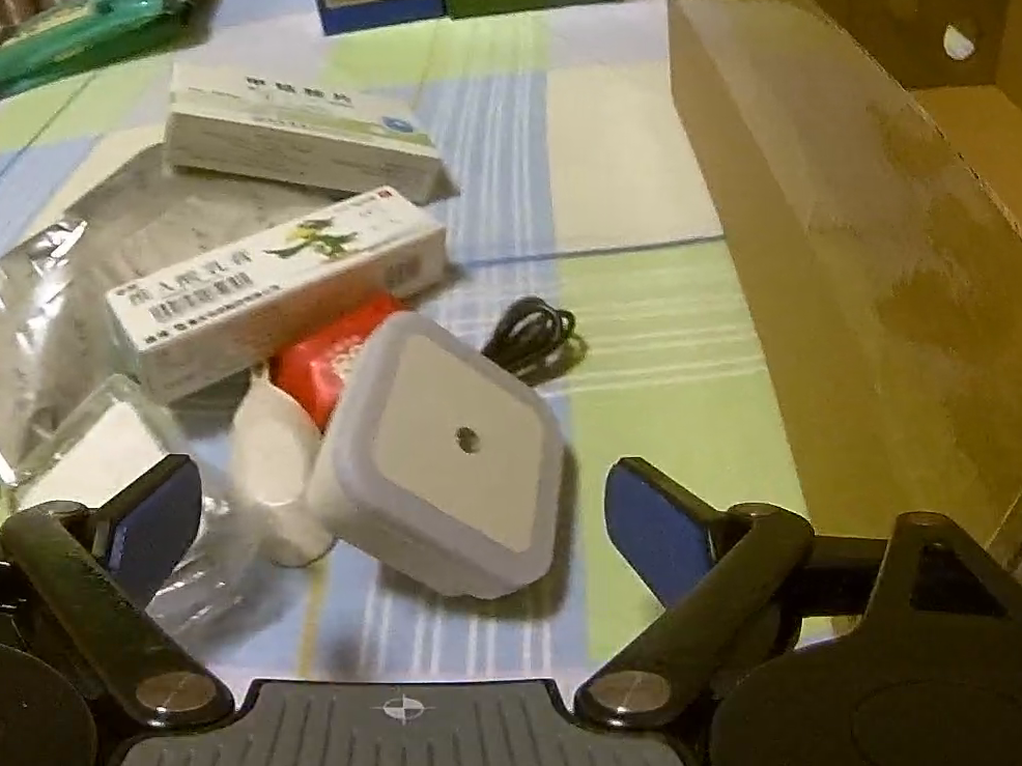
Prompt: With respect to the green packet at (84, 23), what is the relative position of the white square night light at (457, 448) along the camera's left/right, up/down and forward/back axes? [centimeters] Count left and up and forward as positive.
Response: (-26.7, -24.9, -37.5)

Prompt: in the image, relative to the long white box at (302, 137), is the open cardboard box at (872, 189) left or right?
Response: right

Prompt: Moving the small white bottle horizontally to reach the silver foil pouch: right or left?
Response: left

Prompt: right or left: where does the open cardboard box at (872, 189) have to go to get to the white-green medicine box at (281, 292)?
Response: left

